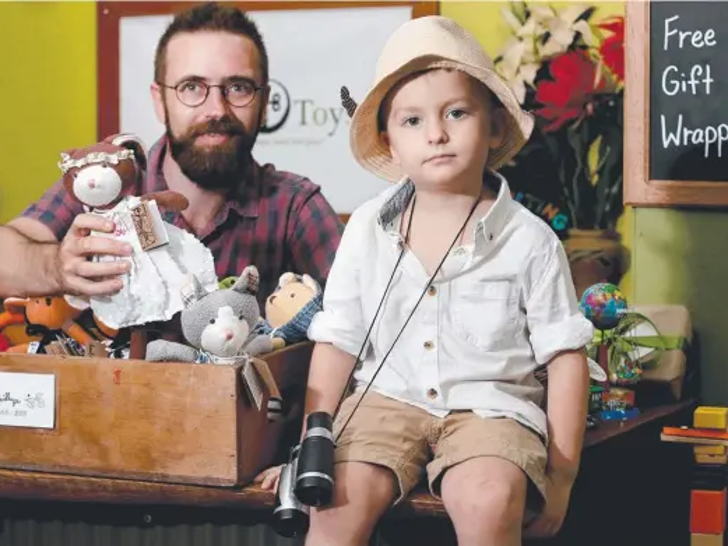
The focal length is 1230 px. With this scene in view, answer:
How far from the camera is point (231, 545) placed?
1.70m

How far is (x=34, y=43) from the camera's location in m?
3.06

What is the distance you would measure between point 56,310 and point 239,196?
0.51m

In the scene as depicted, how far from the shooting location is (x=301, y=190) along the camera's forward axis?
2.35 metres

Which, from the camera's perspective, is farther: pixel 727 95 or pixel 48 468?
pixel 727 95

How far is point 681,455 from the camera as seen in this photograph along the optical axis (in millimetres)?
2110

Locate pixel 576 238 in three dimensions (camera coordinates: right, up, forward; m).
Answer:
(0.45, 0.07, 2.63)

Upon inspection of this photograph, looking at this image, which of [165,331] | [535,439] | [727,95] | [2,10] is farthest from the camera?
[2,10]

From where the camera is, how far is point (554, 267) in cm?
160

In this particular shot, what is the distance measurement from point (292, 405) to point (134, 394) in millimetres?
261

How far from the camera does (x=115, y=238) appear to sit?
178 centimetres

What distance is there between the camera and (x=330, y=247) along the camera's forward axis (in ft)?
7.56

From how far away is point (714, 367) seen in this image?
100 inches

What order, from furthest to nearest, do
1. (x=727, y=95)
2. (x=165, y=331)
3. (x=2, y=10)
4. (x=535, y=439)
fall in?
(x=2, y=10)
(x=727, y=95)
(x=165, y=331)
(x=535, y=439)

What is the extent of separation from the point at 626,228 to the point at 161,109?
1.06 metres

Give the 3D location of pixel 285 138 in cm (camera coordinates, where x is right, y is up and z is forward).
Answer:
(-19, 32, 291)

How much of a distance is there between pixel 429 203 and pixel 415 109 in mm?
140

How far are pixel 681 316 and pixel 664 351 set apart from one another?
0.61 ft

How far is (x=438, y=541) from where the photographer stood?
1626mm

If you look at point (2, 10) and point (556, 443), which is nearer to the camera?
point (556, 443)

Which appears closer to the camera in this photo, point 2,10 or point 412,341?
point 412,341

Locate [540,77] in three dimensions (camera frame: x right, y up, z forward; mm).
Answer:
(379, 422, 2657)

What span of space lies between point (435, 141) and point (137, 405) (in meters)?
0.53
